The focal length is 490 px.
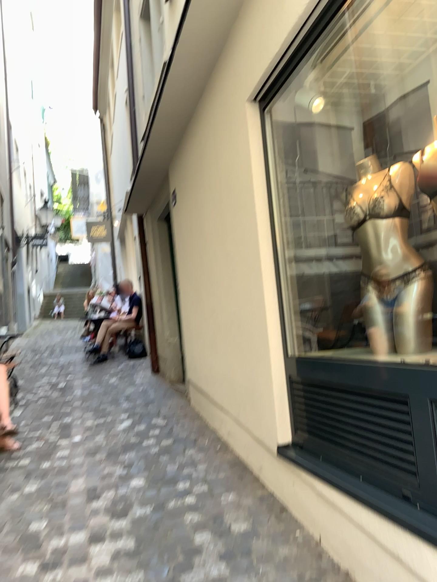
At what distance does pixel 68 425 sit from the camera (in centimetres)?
441

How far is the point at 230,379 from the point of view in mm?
3377

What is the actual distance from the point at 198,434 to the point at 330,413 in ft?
6.63

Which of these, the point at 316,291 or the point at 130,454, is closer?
the point at 316,291

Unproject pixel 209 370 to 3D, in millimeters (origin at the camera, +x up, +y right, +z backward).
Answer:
(-651, -80, -3900)

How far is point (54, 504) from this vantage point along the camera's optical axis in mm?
2848

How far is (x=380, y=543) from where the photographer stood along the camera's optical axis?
1.67 m

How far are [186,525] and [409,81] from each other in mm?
2539

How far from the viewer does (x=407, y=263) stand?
222 centimetres

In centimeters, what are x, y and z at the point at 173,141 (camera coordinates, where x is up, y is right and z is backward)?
(133, -42, -438)

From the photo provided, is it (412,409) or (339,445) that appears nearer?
(412,409)

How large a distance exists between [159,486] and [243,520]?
28.4 inches

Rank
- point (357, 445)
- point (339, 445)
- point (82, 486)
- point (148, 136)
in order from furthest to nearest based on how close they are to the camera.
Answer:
point (148, 136)
point (82, 486)
point (339, 445)
point (357, 445)

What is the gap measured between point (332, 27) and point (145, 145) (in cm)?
262

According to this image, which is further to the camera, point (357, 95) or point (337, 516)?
point (357, 95)

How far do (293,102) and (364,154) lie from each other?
56 cm

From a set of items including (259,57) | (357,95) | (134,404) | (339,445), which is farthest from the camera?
(134,404)

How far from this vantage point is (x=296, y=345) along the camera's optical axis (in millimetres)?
2633

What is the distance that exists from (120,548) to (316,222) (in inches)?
78.0

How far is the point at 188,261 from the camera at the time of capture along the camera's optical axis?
4320mm

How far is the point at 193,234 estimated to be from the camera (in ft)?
13.4

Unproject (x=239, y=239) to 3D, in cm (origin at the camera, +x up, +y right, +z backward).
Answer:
(31, 12, -294)

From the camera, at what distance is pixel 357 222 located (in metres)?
2.28
